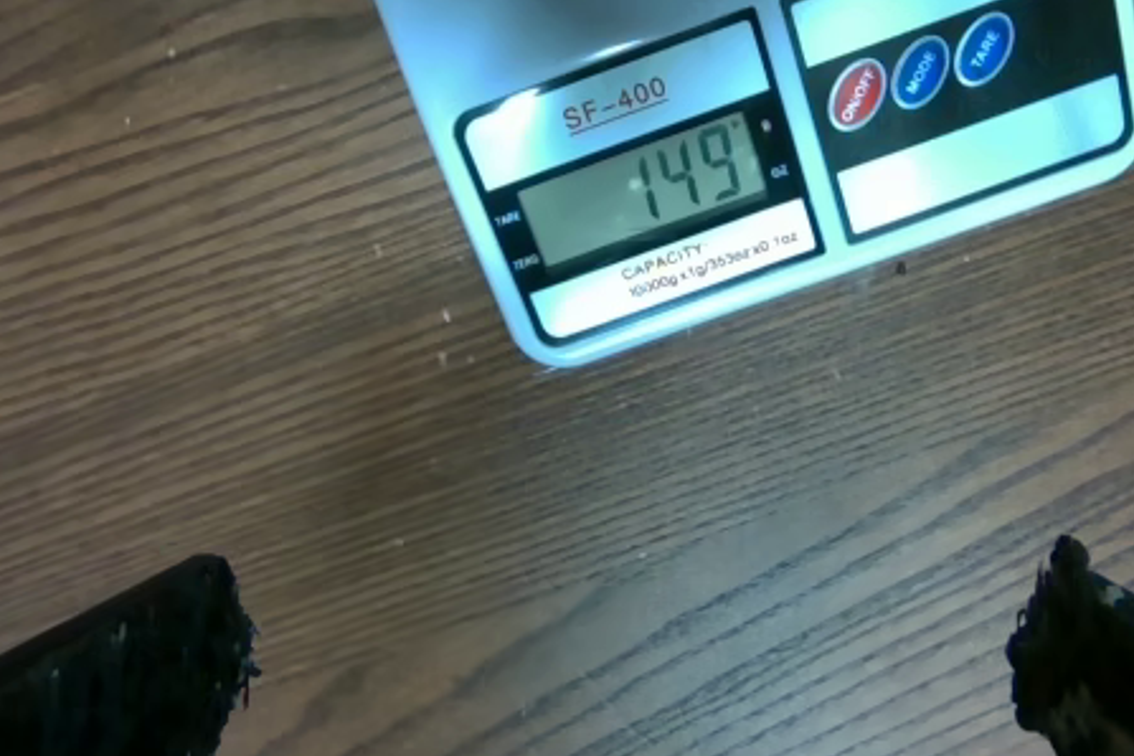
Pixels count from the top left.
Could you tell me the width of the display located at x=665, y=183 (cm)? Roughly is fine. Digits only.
2
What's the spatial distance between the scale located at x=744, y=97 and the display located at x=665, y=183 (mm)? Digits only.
25
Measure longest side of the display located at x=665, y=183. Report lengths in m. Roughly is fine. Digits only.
0.05
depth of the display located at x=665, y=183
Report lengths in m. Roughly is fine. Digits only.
0.18
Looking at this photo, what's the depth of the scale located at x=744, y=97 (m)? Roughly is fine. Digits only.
0.18
